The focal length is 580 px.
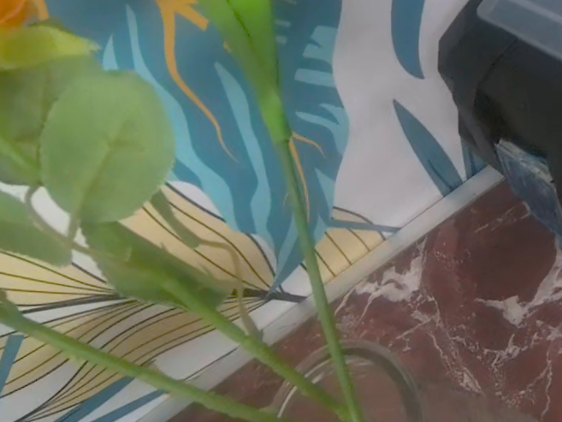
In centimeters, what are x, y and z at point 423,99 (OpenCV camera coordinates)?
(10.9, -7.9, 42.9)

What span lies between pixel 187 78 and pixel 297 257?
0.187 m

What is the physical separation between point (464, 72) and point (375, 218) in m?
0.235

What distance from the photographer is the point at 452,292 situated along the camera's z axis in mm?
435

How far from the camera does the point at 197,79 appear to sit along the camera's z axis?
397 mm

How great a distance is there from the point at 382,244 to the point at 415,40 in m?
0.184

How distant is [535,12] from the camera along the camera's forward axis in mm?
254

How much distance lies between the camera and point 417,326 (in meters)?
0.445

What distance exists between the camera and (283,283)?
545mm

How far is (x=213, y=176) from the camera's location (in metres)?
0.452

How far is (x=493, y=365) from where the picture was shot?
38.7cm

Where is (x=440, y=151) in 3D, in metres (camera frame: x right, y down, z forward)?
(0.132, -0.047, 0.465)

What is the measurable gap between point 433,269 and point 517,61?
0.231 meters

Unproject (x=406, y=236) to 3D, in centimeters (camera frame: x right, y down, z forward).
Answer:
(11.2, 2.1, 50.0)

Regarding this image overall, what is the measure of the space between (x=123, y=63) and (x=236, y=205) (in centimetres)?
12.9

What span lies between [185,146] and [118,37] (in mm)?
82

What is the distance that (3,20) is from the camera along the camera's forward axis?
0.211 meters

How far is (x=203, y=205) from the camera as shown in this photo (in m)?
0.469
